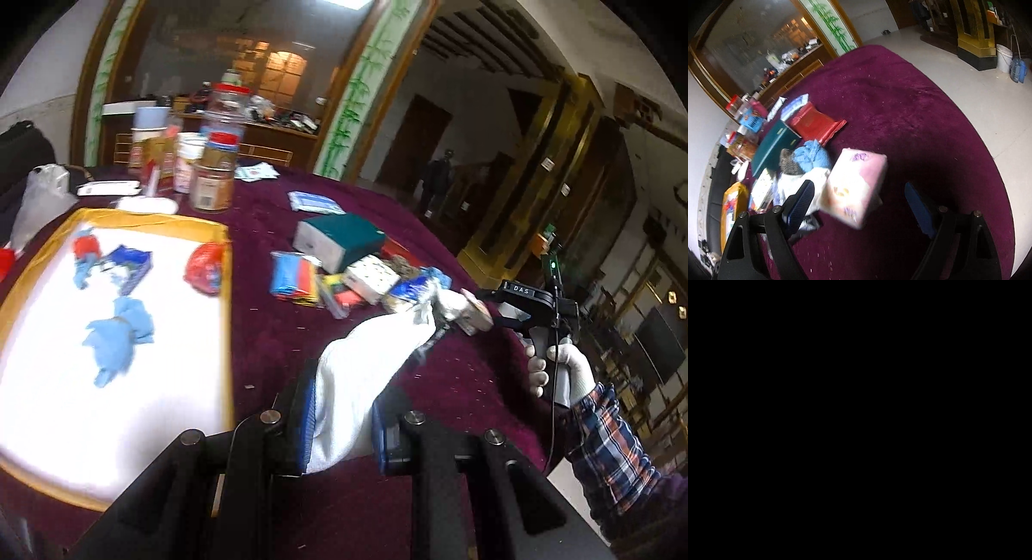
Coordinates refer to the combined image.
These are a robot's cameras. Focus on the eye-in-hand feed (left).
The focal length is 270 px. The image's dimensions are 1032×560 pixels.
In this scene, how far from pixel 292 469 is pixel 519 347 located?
1.764ft

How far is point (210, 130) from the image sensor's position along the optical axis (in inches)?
16.58

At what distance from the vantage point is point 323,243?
1.207 ft

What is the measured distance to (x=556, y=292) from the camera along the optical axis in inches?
10.50

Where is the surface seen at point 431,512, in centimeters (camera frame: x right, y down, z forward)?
(2.1, 4.9, 4.2)

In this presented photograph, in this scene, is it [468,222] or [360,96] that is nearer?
[360,96]

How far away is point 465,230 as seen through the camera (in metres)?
3.008

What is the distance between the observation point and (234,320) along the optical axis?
0.256 metres

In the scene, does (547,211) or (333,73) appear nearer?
(333,73)

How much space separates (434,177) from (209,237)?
10.855ft

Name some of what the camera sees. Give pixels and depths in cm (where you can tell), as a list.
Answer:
- table (267, 345): 24.8 cm
- white sock (365, 370): 10.8 cm
- plaid sleeve (611, 449)

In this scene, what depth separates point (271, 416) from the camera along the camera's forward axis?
0.076m

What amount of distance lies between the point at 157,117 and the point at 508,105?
555.0cm

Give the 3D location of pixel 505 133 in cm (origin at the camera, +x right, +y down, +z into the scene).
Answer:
(308.8, -303.1, 346.9)

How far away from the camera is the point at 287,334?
0.884 feet

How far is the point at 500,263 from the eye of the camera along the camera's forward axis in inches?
79.71

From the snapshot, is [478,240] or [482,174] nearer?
[478,240]

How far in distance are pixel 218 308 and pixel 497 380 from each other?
0.390 m
